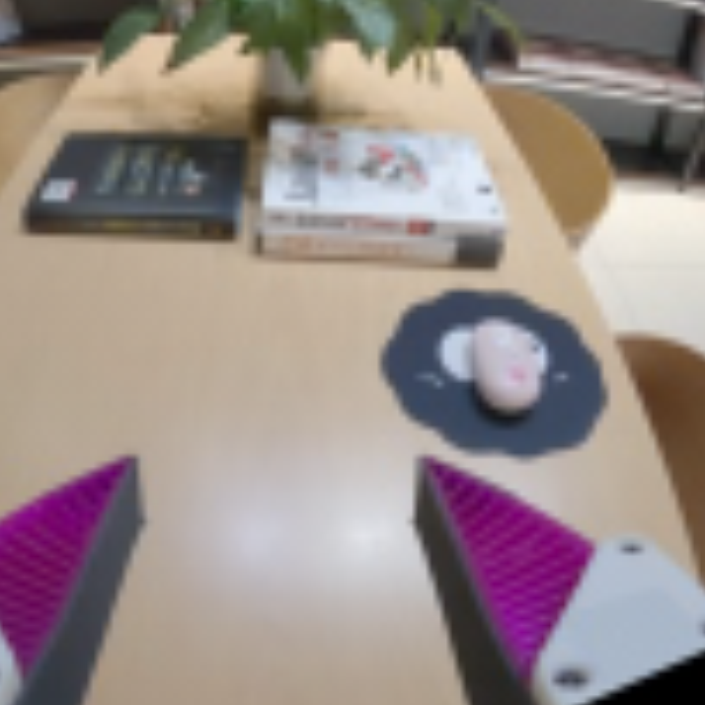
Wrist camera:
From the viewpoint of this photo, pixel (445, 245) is 0.64 m away.
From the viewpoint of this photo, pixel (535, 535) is 0.13 m away.
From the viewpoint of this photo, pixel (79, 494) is 0.14 m away.
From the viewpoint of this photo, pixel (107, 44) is 0.64 m away.
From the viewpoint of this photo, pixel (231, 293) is 0.59 m away.
